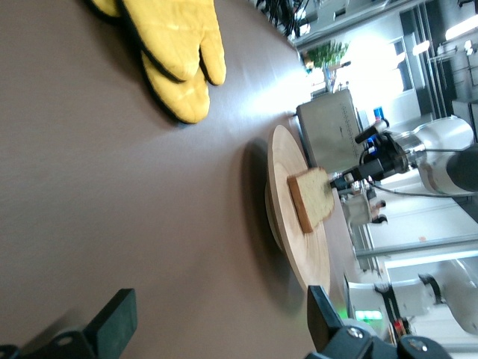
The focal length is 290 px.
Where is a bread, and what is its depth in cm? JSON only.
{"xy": [311, 190], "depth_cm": 55.9}
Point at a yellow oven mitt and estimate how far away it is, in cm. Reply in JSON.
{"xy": [173, 29], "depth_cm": 24.9}
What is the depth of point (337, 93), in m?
0.832
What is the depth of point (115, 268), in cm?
17.5
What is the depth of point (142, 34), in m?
0.216
